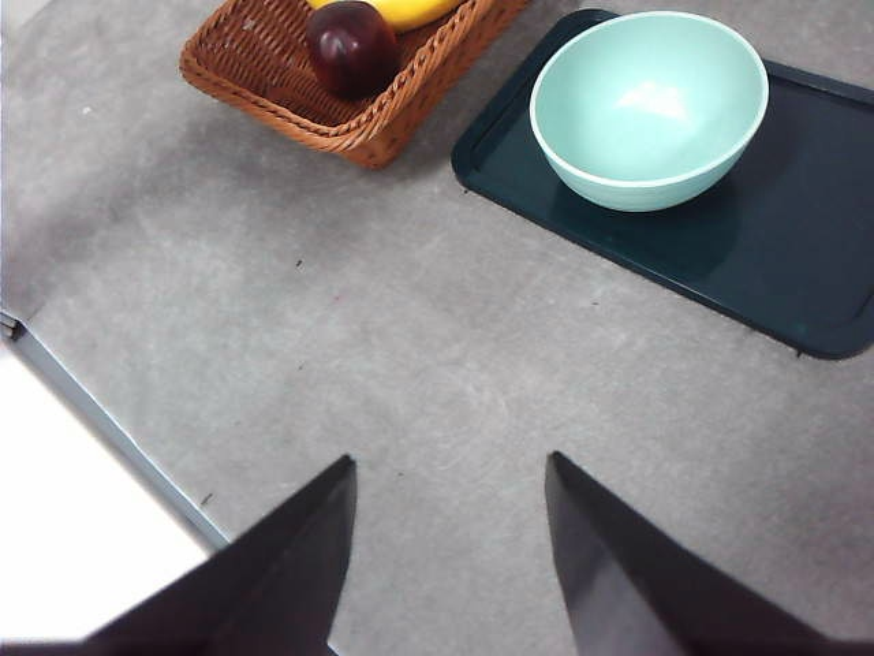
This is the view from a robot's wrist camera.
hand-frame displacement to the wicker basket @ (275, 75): left 5.3 inches, up 3.1 inches, forward 16.5 inches
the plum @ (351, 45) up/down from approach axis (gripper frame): up 3.8 inches
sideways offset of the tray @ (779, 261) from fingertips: right 6.9 inches
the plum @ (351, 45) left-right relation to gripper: left
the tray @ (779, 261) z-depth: 12.9 inches
